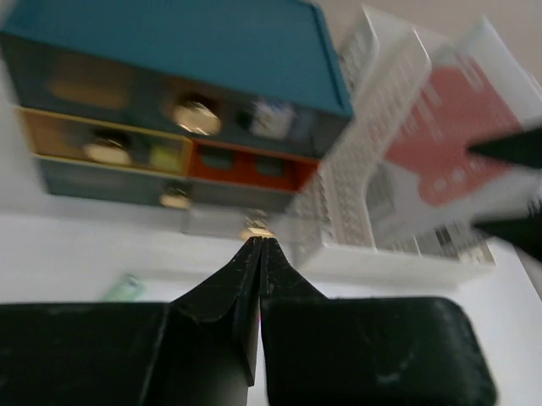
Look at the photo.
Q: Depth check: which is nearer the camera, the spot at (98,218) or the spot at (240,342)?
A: The spot at (240,342)
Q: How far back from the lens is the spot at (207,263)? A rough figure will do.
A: Around 46 cm
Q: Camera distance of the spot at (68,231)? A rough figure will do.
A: Around 41 cm
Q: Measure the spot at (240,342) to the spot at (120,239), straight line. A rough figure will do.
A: Around 42 cm
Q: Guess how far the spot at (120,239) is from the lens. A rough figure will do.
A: Around 43 cm
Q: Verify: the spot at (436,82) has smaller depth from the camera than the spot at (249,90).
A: Nope
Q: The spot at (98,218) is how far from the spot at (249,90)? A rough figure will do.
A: Around 27 cm
